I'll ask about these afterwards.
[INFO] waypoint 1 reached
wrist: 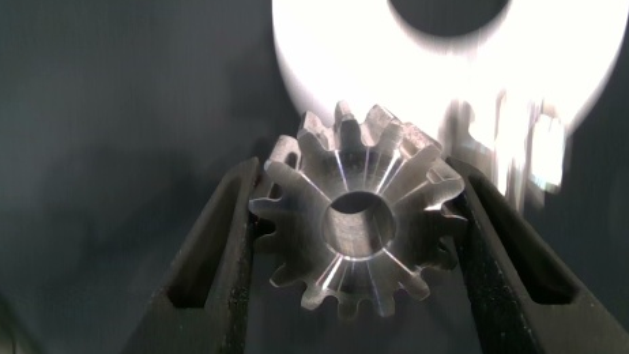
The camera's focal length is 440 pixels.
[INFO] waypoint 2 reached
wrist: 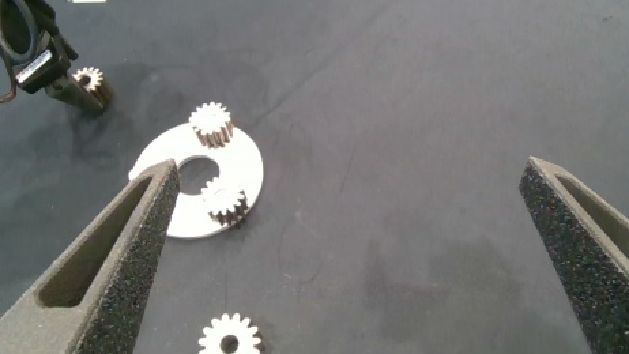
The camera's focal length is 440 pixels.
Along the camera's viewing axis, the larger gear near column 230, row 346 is 14 inches out.
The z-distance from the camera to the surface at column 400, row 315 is 15 inches.
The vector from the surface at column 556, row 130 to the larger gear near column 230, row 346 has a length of 16 inches.
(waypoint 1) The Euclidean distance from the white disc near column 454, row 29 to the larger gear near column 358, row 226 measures 4 inches.
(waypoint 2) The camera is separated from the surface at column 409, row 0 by 23 inches.
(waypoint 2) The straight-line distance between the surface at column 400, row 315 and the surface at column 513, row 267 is 4 inches.
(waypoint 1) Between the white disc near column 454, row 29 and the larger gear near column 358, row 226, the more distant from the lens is the white disc.
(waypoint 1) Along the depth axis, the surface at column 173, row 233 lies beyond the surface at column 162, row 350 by 5 inches.
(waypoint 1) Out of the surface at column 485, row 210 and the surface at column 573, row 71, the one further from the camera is the surface at column 573, row 71.
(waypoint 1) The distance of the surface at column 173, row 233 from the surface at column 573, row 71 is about 7 inches.
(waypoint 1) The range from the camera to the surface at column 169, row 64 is 7 inches.
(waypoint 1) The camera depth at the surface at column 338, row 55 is 7 inches.
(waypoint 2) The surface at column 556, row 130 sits 19 inches from the camera.
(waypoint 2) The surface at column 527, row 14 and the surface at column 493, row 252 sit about 13 inches from each other.
